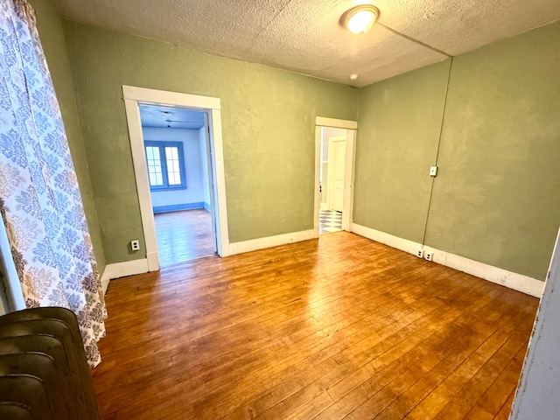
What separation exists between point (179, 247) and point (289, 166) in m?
2.18

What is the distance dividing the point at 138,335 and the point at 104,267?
112cm

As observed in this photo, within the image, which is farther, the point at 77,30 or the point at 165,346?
the point at 77,30

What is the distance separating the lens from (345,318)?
192cm

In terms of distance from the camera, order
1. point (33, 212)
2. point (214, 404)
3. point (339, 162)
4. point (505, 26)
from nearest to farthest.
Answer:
point (33, 212) → point (214, 404) → point (505, 26) → point (339, 162)

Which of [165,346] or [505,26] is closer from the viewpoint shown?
[165,346]

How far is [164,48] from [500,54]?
3504 mm

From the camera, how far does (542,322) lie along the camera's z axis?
1.89ft

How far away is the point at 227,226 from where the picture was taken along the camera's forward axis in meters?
3.13

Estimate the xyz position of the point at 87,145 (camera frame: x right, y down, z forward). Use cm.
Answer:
(-195, -65, 226)

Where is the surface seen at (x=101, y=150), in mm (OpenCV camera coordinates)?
(-1857, -625, 2324)

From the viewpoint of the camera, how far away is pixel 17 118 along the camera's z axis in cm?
99

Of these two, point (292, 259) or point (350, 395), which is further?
point (292, 259)

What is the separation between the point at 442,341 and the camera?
65.6 inches

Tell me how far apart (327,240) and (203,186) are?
4.69 meters

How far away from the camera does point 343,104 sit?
3709 millimetres

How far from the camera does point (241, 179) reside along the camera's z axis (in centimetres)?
311

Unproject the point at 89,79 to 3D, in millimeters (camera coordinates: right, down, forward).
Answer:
(-1862, -1280, 2180)

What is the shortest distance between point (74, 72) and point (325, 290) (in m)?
3.25

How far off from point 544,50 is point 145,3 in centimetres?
350

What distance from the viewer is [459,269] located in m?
2.75

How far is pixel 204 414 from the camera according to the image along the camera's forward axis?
46.6 inches

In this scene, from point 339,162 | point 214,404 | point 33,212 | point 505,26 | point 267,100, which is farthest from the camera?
point 339,162
